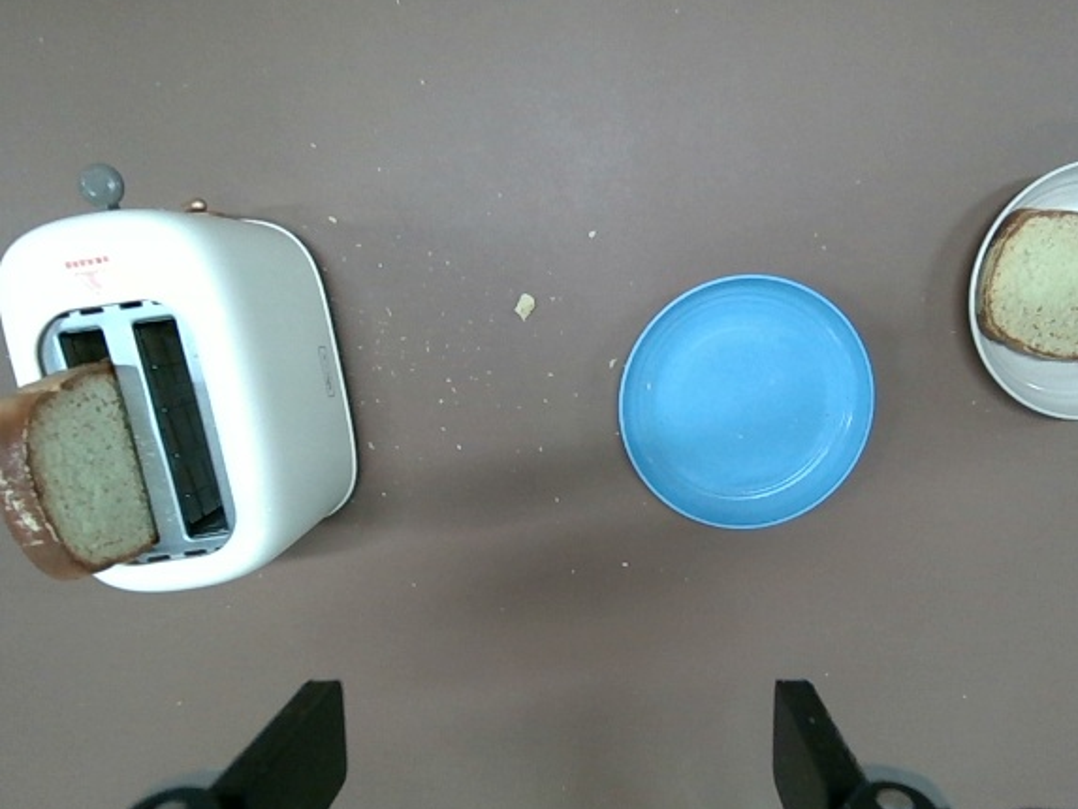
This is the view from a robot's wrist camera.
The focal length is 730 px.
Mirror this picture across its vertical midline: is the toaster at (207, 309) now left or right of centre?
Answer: right
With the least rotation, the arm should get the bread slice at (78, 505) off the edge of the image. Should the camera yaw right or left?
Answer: right
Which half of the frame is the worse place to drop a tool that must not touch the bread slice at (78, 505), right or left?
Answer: left
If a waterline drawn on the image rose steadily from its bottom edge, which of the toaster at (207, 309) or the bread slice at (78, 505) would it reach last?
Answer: the toaster
